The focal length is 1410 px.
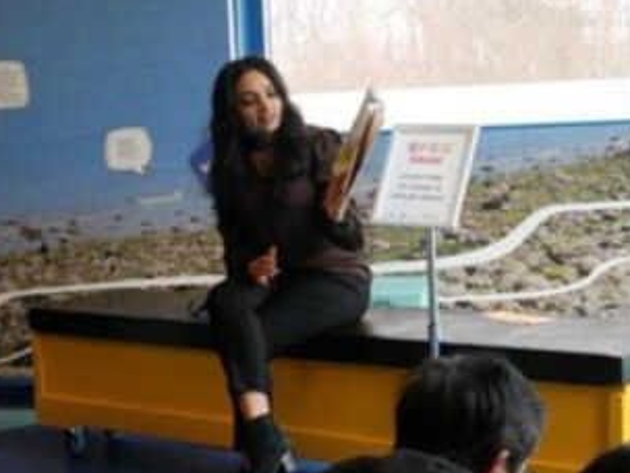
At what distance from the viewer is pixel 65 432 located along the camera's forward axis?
5373 mm

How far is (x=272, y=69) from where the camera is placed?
4748 millimetres

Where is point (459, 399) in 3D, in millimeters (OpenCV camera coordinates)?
(226, 257, 2256)

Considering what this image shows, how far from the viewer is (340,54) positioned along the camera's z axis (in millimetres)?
5907

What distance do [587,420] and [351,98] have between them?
2.23 meters

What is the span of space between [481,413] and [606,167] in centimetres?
343

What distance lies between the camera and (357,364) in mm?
4508

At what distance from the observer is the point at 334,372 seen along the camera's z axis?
15.0 ft

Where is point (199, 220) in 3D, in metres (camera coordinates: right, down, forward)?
(-0.48, -0.07, 5.91)

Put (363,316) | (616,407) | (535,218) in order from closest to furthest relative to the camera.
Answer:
(616,407) < (363,316) < (535,218)

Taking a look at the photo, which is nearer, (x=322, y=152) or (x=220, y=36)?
(x=322, y=152)

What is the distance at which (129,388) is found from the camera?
16.5ft

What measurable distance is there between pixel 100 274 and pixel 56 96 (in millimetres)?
786

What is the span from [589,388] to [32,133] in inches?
115

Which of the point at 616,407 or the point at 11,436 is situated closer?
the point at 616,407

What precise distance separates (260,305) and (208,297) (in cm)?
17

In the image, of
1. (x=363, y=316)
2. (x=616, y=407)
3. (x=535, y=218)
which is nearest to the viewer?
(x=616, y=407)

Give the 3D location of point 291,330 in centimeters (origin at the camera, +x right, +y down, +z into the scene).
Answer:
(-8, 30, 453)

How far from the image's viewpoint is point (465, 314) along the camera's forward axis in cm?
483

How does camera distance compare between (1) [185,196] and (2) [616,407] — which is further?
(1) [185,196]

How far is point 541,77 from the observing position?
572 cm

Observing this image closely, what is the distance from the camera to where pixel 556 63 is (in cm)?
570

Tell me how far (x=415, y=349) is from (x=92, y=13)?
2.36 m
